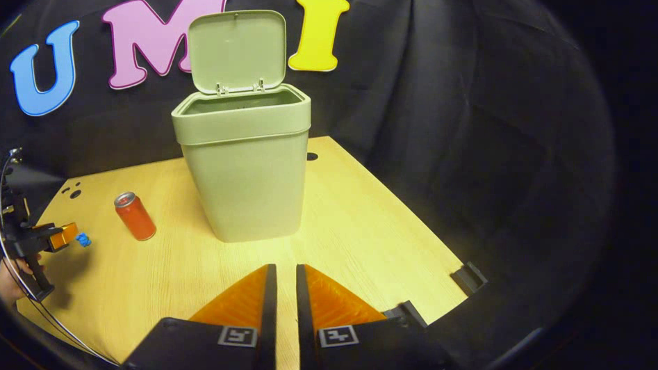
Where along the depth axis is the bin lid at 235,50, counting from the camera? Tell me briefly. Roughly 13.0 inches from the viewpoint.
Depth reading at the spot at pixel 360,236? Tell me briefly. Looks like 16.8 inches.
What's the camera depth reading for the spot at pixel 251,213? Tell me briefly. Looks like 13.8 inches.
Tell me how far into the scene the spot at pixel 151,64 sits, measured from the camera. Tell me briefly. Around 13.7 inches.
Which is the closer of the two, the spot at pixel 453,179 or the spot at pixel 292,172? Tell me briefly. Going with the spot at pixel 292,172.
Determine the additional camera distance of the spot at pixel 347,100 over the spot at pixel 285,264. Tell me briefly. Approximately 14.5 inches.
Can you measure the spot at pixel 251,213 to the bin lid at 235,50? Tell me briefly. Looks like 13.9 inches.
